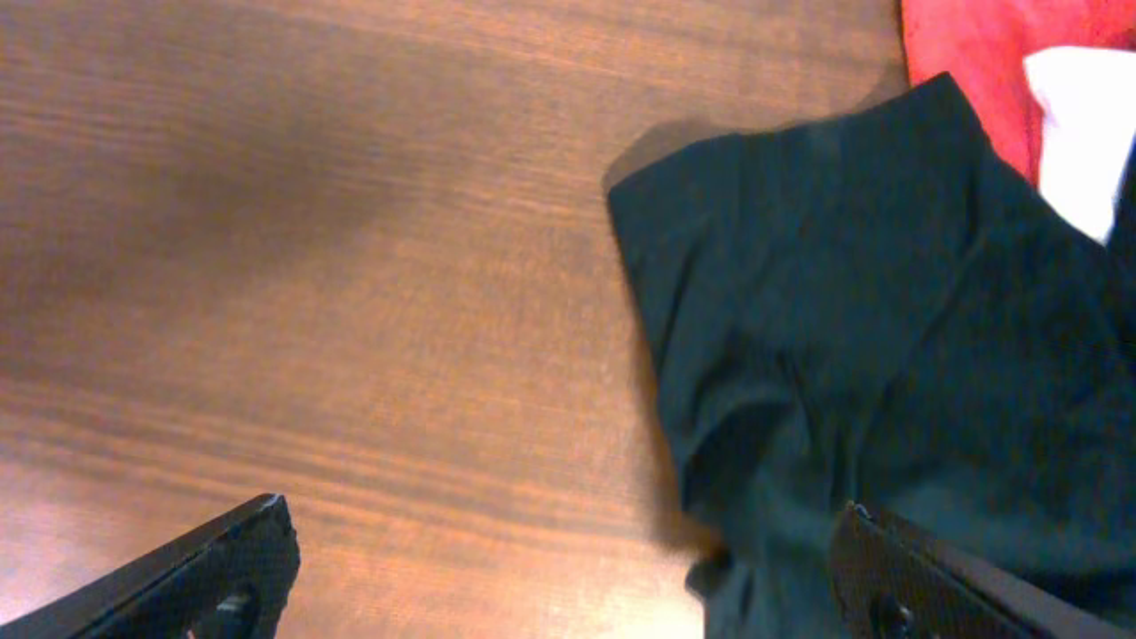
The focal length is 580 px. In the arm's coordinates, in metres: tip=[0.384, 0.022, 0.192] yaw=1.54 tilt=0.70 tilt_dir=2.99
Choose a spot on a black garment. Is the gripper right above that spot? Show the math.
Black garment: pixel (890, 318)
Where the gripper would land: (520, 492)
Error right in the image ~ 0.202 m
Error up in the image ~ 0.094 m
Image right, in the arm's axes = (cos(yaw), sin(yaw)) = (cos(1.54), sin(1.54)) = (0.031, 1.000)
Image up, in the arm's axes = (-sin(yaw), cos(yaw)) = (-1.000, 0.031)
Move = error right * image right + error up * image up = 0.202 * (0.031, 1.000) + 0.094 * (-1.000, 0.031) = (-0.088, 0.205) m
Goal = tip + move = (0.384, 0.022) + (-0.088, 0.205) = (0.296, 0.227) m
Distance to move = sqrt((-0.088)**2 + 0.205**2) = 0.223 m
Lined up (within 0.02 m)? 0.223 >= 0.02, so no
